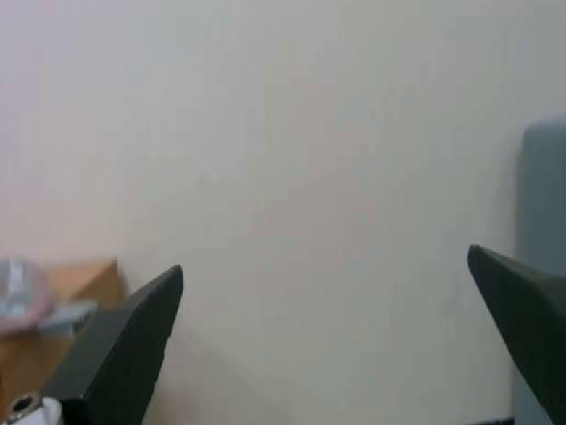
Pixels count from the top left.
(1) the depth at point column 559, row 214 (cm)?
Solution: 61.2 cm
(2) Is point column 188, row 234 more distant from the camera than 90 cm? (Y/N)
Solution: N
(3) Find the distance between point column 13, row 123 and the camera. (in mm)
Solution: 663 mm
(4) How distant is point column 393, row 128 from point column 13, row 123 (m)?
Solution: 0.714 m
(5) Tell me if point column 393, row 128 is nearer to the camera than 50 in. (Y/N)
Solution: Y
